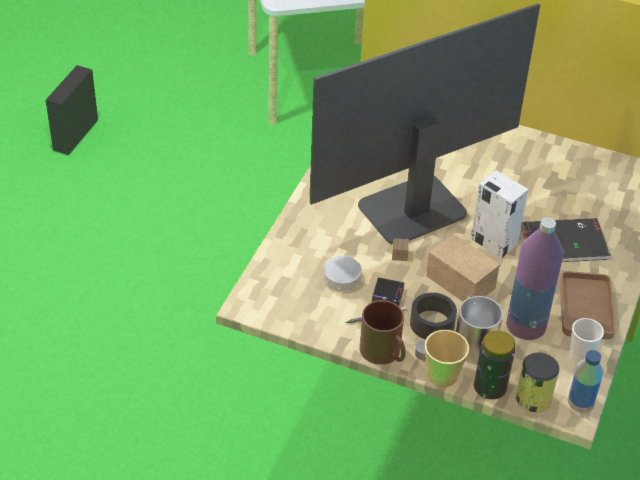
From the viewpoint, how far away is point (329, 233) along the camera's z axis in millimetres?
3030

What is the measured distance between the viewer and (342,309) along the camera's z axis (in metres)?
2.865

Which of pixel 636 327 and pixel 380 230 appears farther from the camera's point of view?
pixel 636 327

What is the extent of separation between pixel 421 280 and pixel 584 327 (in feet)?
1.264

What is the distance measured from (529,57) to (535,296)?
57.4 cm

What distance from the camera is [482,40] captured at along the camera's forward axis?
282.4 centimetres

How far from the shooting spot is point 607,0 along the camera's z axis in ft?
9.818

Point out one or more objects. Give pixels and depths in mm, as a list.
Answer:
- bottle (535,282): 2693 mm
- tray (587,300): 2902 mm

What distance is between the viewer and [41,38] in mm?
4594

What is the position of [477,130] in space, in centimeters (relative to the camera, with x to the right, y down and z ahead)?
(36.3, -25.3, 301.9)

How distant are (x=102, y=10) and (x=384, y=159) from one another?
7.008 feet

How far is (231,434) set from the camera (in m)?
3.416

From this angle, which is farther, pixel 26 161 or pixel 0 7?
pixel 0 7

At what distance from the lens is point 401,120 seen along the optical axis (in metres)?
2.856

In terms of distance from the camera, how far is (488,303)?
2.756 m

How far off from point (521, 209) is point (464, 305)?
31.1cm

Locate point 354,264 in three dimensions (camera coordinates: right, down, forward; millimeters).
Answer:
(77, 55, 2914)

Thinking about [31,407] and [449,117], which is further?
[31,407]
